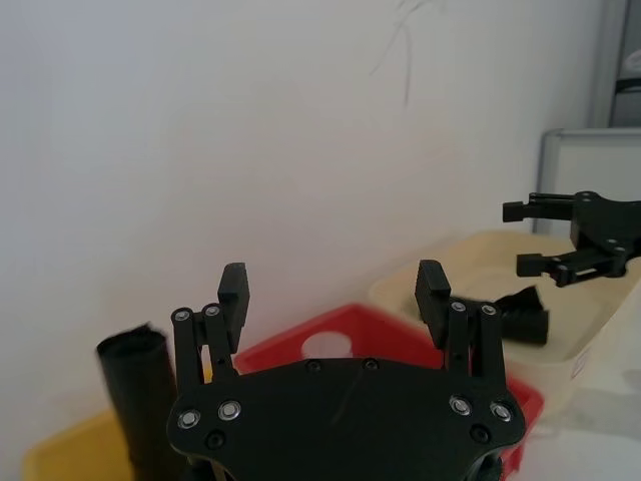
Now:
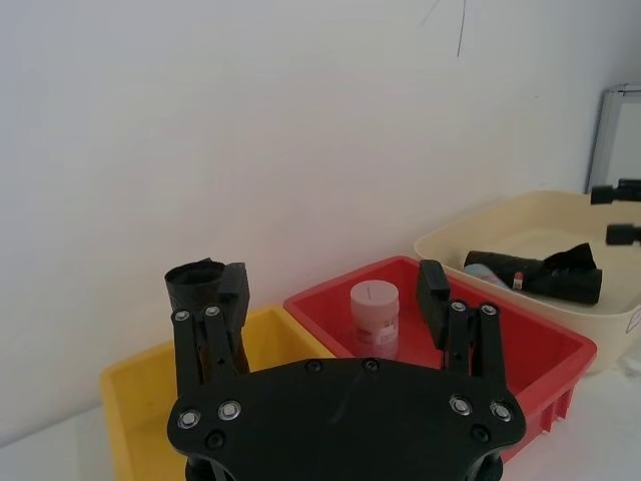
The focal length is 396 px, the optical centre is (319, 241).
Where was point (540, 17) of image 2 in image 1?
[480, 71]
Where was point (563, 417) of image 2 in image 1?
[517, 470]
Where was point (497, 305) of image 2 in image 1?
hidden
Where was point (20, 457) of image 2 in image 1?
out of view
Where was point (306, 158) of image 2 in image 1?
[256, 210]
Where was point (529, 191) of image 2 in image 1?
[480, 231]
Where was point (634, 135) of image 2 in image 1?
[572, 177]
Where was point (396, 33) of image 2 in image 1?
[342, 87]
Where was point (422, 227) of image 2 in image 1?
[377, 272]
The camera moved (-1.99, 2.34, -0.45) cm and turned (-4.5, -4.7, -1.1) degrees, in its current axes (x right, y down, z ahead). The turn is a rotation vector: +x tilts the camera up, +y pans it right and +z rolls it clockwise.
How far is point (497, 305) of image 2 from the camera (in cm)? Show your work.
Match in image 1: hidden, so can't triangulate
Estimated depth ≈ 41.1 cm
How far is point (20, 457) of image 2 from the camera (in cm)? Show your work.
Match in image 1: out of view, so can't triangulate
Estimated depth ≈ 35.6 cm
